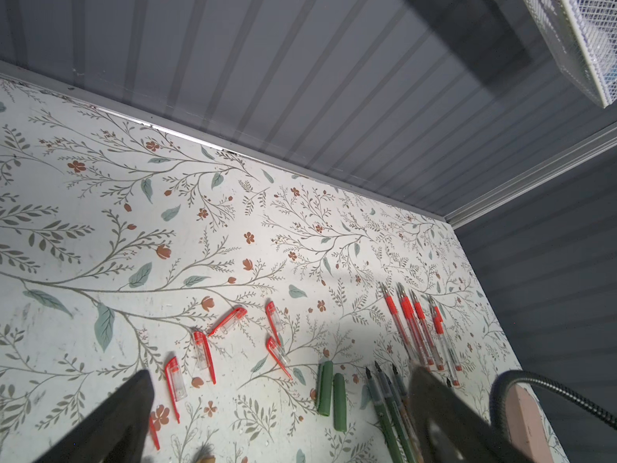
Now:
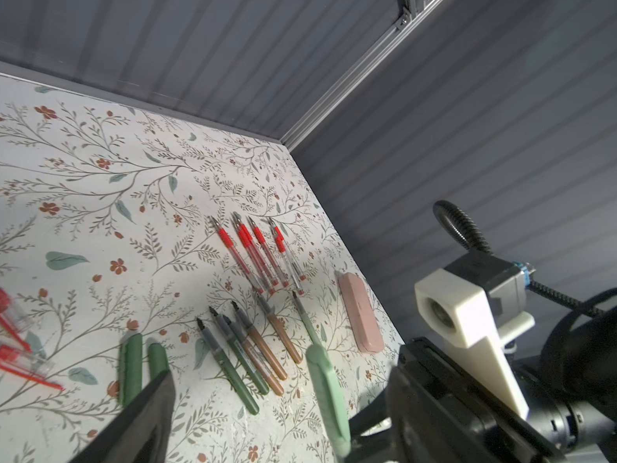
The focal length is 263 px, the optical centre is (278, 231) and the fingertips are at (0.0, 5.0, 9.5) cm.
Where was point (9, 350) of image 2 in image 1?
[272, 341]
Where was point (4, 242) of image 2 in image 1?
[273, 273]
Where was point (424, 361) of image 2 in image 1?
out of view
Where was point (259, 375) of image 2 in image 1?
[410, 444]
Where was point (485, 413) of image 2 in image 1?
out of view
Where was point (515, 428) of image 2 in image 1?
out of view
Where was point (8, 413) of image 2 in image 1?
[268, 379]
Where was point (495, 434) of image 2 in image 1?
out of view
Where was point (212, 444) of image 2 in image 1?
out of view
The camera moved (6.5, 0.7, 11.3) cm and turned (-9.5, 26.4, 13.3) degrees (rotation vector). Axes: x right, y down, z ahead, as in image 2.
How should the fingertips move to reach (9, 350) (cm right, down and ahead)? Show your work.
Same point in image 1: (272, 341)
Lens distortion: small
Without the rotation = (272, 341) rotated by (9.5, -26.4, -13.3) degrees = (168, 314)
Shift in x = 168 - 9 = 159 px
Pixels from centre = 168 - 278 = -110 px
Depth = (focal length * move right - pixels from centre * move ahead) / shift = (263 * 6.5 - (-110) * 11.3) / 159 = (1709.5 - (-1243)) / 159 = 2952.5 / 159 = 18.6 cm
Right of the camera ~ -19.1 cm
Down from the camera ~ 7.9 cm
Offset = (right, down, depth) - fingertips = (-19.1, 7.9, 18.6) - (0.0, 5.0, 9.5) = (-19.1, 2.9, 9.1) cm
Between the fingers? no
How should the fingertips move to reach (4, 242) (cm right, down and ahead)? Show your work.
Same point in image 1: (273, 273)
Lens distortion: small
Without the rotation = (273, 273) rotated by (9.5, -26.4, -13.3) degrees = (149, 246)
Shift in x = 149 - 4 = 145 px
Pixels from centre = 149 - 278 = -129 px
Depth = (focal length * move right - pixels from centre * move ahead) / shift = (263 * 6.5 - (-129) * 11.3) / 145 = (1709.5 - (-1457.7)) / 145 = 3167.2 / 145 = 21.8 cm
Right of the camera = (x - centre x) * depth / focal length = (4 - 278) * 21.8 / 263 = -22.7 cm
Down from the camera = (y - centre y) * depth / focal length = (242 - 231) * 21.8 / 263 = 0.9 cm
Offset = (right, down, depth) - fingertips = (-22.7, 0.9, 21.8) - (0.0, 5.0, 9.5) = (-22.7, -4.1, 12.3) cm
Between the fingers? no
